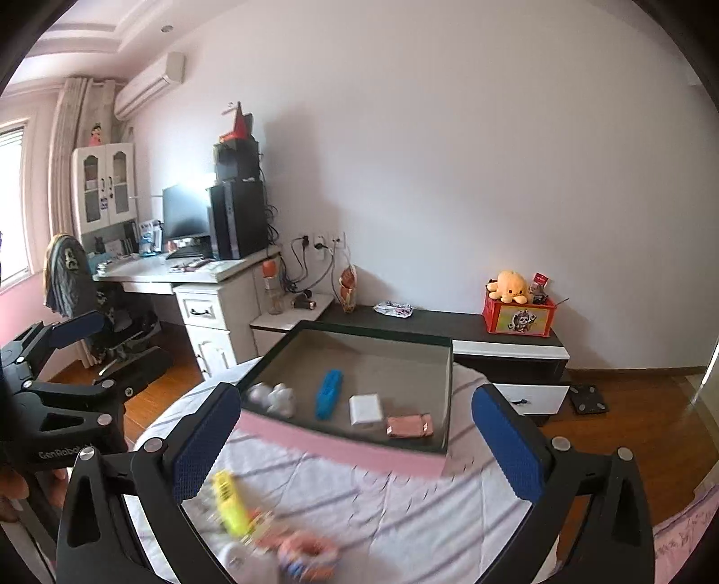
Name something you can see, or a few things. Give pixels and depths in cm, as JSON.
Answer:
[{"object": "dark tray", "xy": [442, 444], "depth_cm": 24.9}, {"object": "striped cloth", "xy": [405, 507], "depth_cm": 23.0}, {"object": "yellow highlighter", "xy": [229, 502], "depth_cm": 20.5}, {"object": "white figurine", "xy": [273, 397], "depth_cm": 33.2}]

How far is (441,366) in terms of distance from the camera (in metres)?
0.454

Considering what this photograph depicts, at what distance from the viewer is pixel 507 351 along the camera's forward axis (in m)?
1.006

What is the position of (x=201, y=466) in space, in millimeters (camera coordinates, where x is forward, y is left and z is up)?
(69, 49, -51)

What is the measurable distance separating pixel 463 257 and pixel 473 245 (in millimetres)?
81

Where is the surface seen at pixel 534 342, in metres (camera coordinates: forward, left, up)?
(1.045, -0.808, -0.153)

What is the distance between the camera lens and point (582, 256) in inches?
41.49

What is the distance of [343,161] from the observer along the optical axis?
1.217 meters

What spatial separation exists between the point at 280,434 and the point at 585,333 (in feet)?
5.507

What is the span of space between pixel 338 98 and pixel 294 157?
15.31 inches

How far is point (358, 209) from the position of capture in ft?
4.252

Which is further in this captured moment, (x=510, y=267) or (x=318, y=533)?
(x=510, y=267)

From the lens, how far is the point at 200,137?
4.374ft

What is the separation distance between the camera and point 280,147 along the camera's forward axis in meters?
1.256

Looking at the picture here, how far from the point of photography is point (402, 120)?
3.511 feet

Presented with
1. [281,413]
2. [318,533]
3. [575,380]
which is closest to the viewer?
[318,533]

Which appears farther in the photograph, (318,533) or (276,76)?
(276,76)

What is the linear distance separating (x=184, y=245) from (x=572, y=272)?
233.4 centimetres
